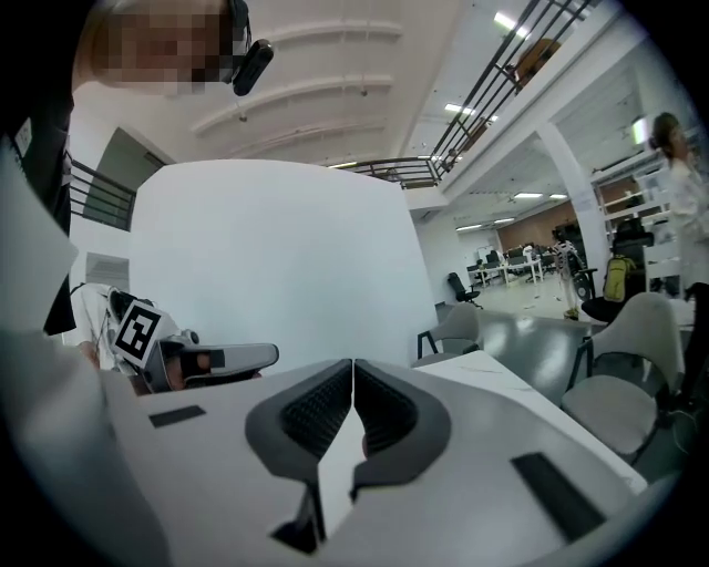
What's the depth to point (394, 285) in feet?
~4.8 feet
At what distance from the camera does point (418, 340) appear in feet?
~4.1 feet
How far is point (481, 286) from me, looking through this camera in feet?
~16.7 feet
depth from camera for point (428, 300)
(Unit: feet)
~4.9 feet
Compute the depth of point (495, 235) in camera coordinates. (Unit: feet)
~16.1 feet
